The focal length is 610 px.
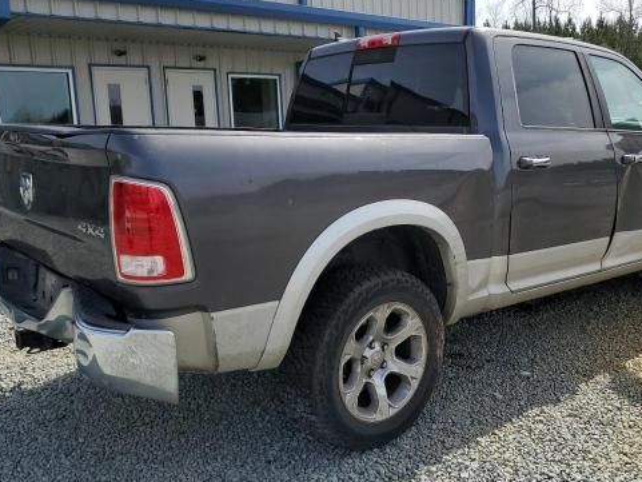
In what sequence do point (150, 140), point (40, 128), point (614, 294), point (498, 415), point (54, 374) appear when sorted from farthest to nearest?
point (614, 294) > point (54, 374) > point (498, 415) > point (40, 128) > point (150, 140)

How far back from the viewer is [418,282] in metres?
2.88

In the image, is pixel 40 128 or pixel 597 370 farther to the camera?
pixel 597 370

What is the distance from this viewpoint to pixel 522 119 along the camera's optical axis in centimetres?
331

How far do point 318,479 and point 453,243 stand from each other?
1250 mm

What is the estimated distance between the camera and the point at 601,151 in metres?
3.63

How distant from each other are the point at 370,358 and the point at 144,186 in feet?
4.24

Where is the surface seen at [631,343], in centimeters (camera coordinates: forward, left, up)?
(394, -204, -67)

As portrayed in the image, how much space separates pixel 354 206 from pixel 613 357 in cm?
221

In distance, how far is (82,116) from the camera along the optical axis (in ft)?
33.0

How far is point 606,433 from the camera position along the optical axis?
2859mm

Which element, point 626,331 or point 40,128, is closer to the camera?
point 40,128

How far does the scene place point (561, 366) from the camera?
365 centimetres

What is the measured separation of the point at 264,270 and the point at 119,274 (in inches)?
20.7

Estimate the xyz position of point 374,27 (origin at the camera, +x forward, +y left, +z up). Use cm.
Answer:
(1168, -103, 412)

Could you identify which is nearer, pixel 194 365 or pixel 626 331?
pixel 194 365

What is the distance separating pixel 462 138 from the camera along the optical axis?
3014mm

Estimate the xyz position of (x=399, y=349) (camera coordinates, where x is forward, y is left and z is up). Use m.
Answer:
(2.99, -0.39, -0.53)

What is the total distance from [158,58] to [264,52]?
7.24 feet

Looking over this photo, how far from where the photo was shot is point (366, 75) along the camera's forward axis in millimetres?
3742

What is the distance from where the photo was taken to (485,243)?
3.11 metres

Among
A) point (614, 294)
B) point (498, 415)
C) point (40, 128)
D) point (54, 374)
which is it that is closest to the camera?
point (40, 128)

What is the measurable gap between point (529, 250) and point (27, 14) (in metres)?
7.33
